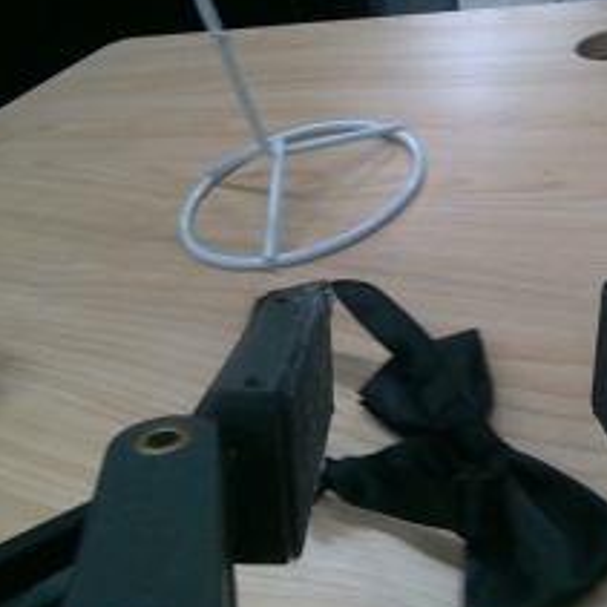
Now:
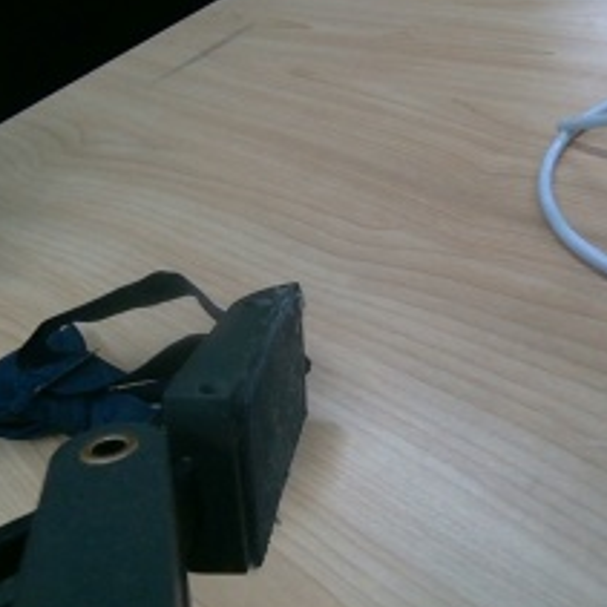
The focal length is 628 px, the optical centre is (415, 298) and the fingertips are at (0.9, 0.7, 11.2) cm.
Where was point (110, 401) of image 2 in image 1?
out of view
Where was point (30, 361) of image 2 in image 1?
out of view
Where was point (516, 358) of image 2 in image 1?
[138, 324]
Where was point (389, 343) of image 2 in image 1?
[58, 333]
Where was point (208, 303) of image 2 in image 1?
out of view
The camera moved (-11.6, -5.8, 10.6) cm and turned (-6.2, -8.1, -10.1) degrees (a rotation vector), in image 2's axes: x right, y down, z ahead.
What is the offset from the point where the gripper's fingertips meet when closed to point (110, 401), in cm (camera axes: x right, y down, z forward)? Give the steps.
Same point in image 1: out of view, so can't triangulate
Estimated depth ≈ 18.8 cm
Right of the camera = (x - centre x) * depth / focal length = (110 - 415) * 18.8 / 628 = -9.1 cm
Down from the camera = (y - centre y) * depth / focal length = (401 - 298) * 18.8 / 628 = 3.1 cm
Offset = (right, down, depth) - fingertips = (-9.1, 3.1, 18.8) - (0.9, 0.7, 11.2) = (-10.0, 2.4, 7.6) cm
Would closing now pinch that exact spot? no
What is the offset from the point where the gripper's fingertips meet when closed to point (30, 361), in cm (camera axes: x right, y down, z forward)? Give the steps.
Same point in image 1: out of view, so can't triangulate
Estimated depth ≈ 19.3 cm
Right of the camera ≈ -12.0 cm
Down from the camera ≈ 1.9 cm
Offset = (right, down, depth) - fingertips = (-12.0, 1.9, 19.3) - (0.9, 0.7, 11.2) = (-12.9, 1.2, 8.1) cm
Would closing now pinch that exact spot? no
